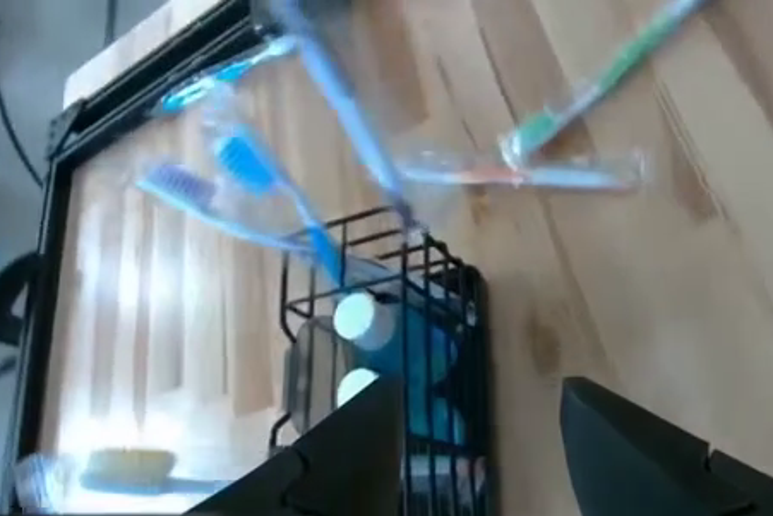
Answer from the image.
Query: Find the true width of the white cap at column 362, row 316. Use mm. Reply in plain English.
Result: 28 millimetres, roughly.
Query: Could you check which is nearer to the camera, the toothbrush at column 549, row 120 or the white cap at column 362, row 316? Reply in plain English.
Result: The white cap.
